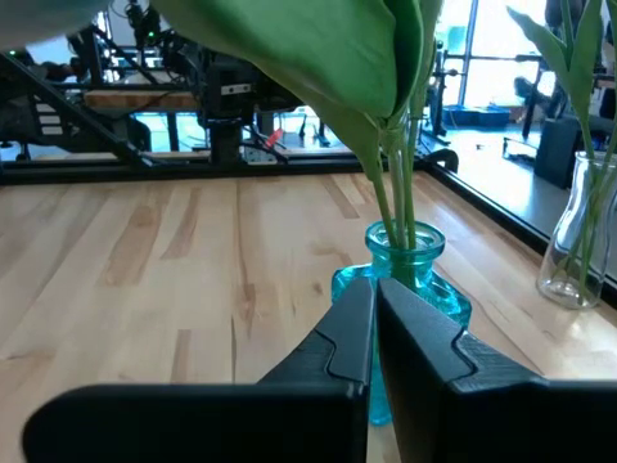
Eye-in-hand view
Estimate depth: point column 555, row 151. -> approx. 124.7 in
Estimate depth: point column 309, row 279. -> approx. 17.1 in
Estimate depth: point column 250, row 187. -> approx. 27.2 in
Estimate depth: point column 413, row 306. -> approx. 3.3 in
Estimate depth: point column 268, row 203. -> approx. 24.6 in
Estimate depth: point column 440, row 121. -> approx. 176.4 in
